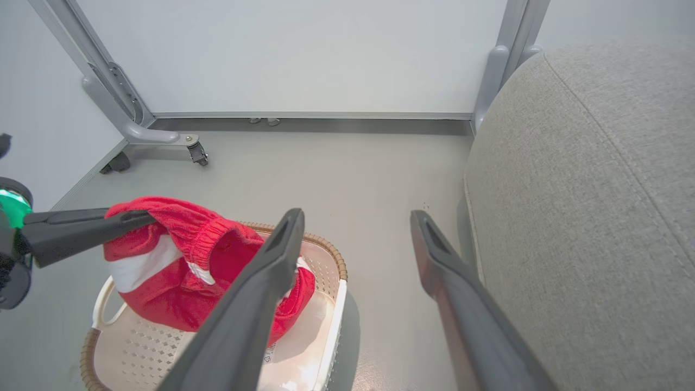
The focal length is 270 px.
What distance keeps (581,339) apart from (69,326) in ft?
2.490

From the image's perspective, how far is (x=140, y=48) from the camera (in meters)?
0.649

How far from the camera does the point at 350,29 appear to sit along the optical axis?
55.9cm

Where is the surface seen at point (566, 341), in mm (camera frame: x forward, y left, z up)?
(180, -154, -103)

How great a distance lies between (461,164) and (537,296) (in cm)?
47.0

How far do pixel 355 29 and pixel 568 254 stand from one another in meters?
0.555

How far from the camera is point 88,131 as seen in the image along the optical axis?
24.13 inches

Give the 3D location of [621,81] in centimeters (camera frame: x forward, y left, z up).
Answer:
(22.2, -24.3, 10.0)

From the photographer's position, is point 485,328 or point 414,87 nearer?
point 485,328

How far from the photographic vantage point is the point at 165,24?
59.8cm

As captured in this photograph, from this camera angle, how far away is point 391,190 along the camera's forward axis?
2.004 ft

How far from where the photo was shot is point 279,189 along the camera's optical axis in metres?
0.648

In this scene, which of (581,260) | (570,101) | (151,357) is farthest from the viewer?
(151,357)

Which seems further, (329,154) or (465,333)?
(329,154)

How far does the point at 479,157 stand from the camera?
391 millimetres

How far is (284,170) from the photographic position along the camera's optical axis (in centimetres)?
69.3

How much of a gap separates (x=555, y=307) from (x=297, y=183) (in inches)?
21.62

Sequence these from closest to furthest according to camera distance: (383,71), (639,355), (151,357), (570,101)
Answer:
(639,355) → (570,101) → (151,357) → (383,71)

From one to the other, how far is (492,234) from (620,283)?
163mm

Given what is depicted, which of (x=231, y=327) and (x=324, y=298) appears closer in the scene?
(x=231, y=327)

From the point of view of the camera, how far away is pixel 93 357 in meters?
0.290

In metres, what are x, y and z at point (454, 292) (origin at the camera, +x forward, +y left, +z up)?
(0.071, -0.029, -0.026)

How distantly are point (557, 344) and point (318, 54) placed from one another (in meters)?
0.638
